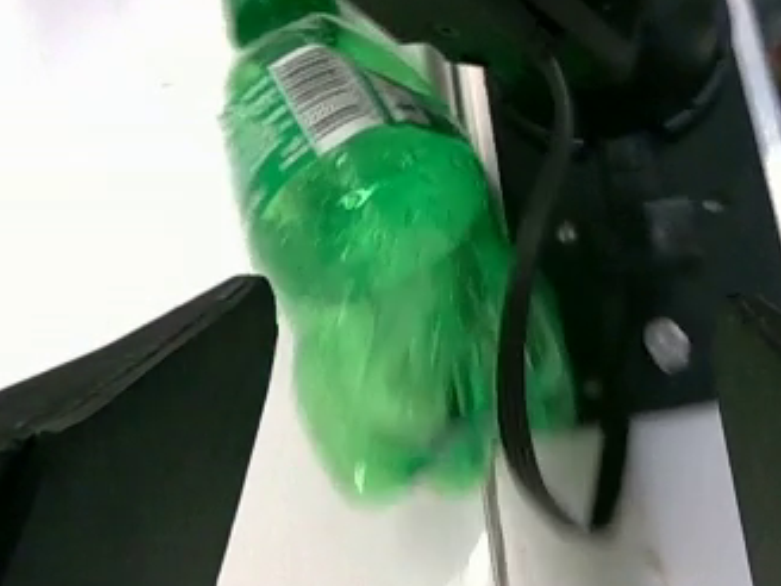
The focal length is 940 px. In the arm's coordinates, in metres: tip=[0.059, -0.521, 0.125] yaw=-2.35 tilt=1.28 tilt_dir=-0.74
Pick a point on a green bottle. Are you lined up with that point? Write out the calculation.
Green bottle: pixel (370, 213)
Going straight down, the gripper lands at: (562, 419)
Offset right in the picture ≈ -0.034 m
Offset up in the picture ≈ 0.034 m
Picture right, in the arm's axes = (cos(yaw), sin(yaw)) = (cos(-2.35), sin(-2.35)) = (-0.703, -0.711)
Picture up, in the arm's axes = (-sin(yaw), cos(yaw)) = (0.711, -0.703)
Move = offset right × picture right + offset up × picture up = -0.034 × (-0.703, -0.711) + 0.034 × (0.711, -0.703) = (0.048, 0.000) m
New position = tip + move = (0.059, -0.521) + (0.048, 0.000) = (0.107, -0.521) m
Length of the move = √(0.048² + 0.000²) = 0.048 m
Lined up (within 0.02 m)? 0.048 ≥ 0.02, so no
